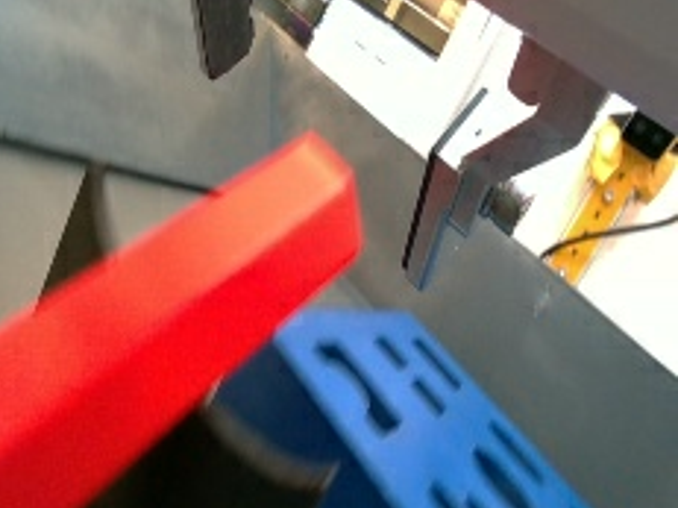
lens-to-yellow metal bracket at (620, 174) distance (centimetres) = 50.9
